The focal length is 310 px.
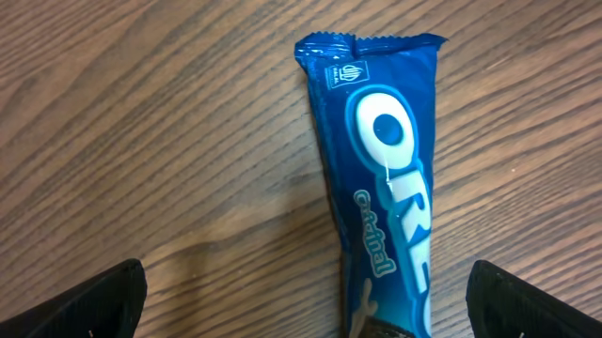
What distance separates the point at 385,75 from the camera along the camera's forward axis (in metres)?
0.115

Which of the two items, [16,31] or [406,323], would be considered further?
[16,31]

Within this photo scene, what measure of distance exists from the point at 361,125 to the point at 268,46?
0.076 metres

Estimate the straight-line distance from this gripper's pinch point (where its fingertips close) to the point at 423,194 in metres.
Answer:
0.051

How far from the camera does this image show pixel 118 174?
16.1 cm

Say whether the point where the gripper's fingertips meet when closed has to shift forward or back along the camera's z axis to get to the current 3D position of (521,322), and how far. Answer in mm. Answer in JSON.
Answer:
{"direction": "back", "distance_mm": 27}

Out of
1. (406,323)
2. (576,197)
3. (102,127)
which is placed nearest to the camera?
(406,323)

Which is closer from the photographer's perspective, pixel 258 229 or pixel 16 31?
pixel 258 229

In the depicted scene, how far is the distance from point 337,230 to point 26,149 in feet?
0.573

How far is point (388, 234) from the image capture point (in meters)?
0.106

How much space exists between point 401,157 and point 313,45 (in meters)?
0.061

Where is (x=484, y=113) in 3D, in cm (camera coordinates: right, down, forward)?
(8.8, -2.7, 14.5)

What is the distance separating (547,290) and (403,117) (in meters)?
0.109

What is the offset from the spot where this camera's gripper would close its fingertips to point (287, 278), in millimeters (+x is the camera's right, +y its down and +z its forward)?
(-6, 20, 54)

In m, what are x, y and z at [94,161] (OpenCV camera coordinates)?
(-0.111, -0.005, 0.163)

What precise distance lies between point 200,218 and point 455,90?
0.141m

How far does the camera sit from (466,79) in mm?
147

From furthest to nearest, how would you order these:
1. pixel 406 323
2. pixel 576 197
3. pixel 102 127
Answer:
pixel 102 127 > pixel 576 197 > pixel 406 323

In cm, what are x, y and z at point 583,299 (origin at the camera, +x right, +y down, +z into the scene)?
(12.7, 5.8, 13.6)

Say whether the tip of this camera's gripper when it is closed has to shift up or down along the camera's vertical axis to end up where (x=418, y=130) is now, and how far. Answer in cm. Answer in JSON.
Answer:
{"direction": "up", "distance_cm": 4.8}

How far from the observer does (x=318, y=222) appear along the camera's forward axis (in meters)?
0.149

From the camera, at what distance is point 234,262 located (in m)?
0.152

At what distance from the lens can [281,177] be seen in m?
0.153

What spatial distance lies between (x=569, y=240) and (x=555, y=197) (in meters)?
0.020

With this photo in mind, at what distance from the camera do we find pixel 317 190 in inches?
5.92

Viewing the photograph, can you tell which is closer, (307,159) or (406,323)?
(406,323)

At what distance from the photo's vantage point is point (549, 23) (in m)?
0.145
